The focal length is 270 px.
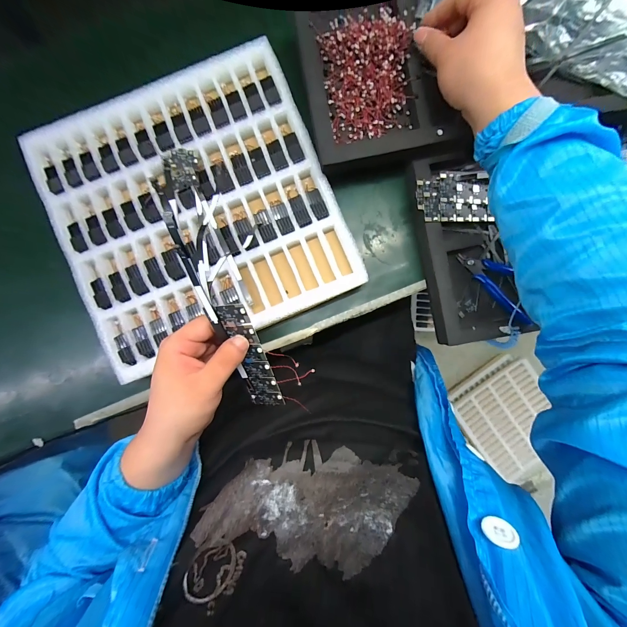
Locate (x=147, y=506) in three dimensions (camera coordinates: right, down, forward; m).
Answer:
(-0.160, 0.185, 0.264)

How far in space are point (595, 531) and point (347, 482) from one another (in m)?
0.166

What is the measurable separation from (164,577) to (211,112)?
47.5 cm

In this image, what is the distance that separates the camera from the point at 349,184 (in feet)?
1.209

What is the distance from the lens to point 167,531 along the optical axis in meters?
0.217

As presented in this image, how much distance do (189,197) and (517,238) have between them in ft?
1.223

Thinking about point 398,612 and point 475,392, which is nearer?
point 398,612

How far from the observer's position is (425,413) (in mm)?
348

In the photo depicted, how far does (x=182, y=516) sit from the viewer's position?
0.233m

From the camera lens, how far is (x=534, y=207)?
0.765 feet

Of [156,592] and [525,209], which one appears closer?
[156,592]

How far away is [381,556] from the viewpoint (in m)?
0.187

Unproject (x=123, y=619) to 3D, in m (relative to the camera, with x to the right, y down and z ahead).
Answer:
(-0.112, 0.181, 0.162)

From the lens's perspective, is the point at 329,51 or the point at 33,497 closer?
the point at 329,51

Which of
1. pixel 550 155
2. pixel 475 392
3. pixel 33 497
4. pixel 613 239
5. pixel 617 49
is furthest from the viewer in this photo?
pixel 475 392

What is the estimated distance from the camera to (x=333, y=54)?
1.114 ft

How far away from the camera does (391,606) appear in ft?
0.535

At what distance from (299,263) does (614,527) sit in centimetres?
35.5

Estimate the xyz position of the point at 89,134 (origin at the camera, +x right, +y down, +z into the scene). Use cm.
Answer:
(-29.0, -23.1, 35.5)

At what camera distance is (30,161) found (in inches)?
14.09

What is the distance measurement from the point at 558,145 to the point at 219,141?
359mm

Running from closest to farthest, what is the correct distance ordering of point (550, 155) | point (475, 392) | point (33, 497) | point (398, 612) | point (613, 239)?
point (398, 612)
point (613, 239)
point (550, 155)
point (33, 497)
point (475, 392)

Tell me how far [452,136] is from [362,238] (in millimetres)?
151
